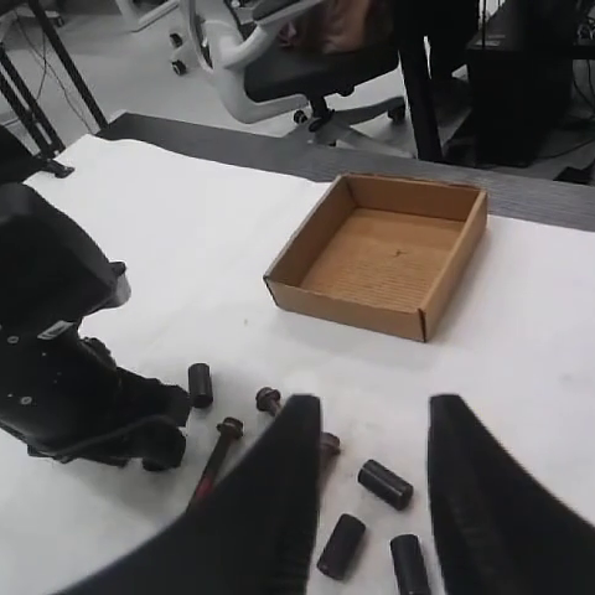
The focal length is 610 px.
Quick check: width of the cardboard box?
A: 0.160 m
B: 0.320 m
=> A
